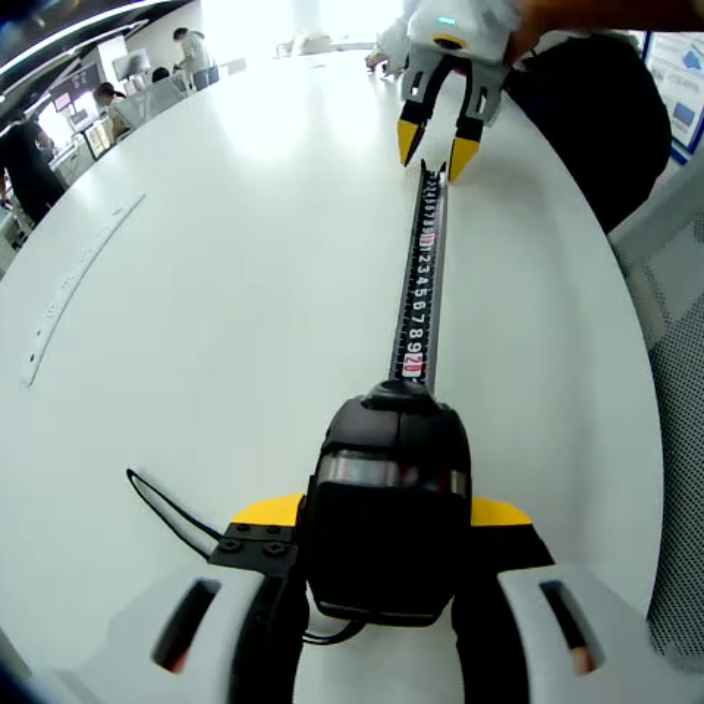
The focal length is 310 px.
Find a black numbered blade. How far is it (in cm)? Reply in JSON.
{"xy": [415, 336], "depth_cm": 17.6}
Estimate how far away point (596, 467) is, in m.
0.149
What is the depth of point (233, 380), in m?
0.166
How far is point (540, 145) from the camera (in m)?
0.355
